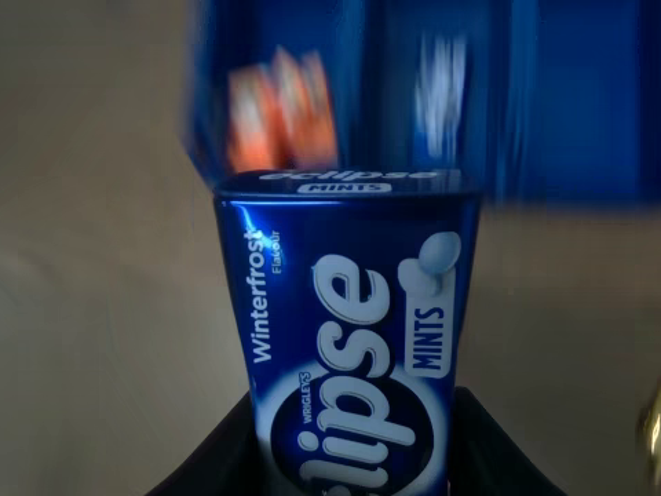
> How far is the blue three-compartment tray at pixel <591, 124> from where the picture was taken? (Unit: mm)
About 307 millimeters from the camera.
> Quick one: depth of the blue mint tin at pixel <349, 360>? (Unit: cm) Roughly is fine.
The blue mint tin at pixel <349, 360> sits about 7 centimeters away.
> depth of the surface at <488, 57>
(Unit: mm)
It's roughly 322 millimeters from the lens.
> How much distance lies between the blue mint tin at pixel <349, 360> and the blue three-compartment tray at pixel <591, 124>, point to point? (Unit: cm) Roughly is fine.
32 centimeters or so.
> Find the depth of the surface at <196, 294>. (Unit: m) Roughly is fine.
Close to 0.35 meters.
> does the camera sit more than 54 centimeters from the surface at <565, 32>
No.
